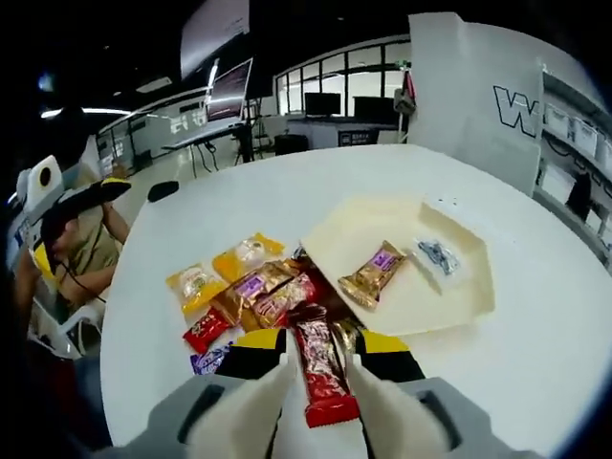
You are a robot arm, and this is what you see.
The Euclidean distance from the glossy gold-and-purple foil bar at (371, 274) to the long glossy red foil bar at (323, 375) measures 0.098 meters.
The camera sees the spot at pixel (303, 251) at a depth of 0.225 meters.
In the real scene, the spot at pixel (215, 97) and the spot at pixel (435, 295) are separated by 0.995 meters, point to point.
